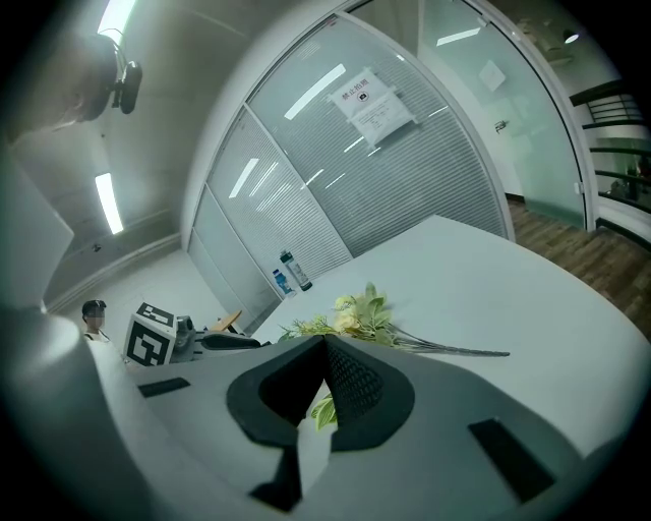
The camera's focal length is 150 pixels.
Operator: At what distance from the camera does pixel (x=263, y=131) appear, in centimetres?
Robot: 101.7 cm
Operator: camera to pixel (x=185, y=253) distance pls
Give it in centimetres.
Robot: 290.8 cm
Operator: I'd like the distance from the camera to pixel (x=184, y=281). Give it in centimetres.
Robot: 272.3 cm
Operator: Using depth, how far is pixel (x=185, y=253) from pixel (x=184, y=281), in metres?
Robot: 0.670 m
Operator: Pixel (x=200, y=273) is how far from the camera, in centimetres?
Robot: 293.8 cm
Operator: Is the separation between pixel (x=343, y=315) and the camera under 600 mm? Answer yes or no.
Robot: Yes
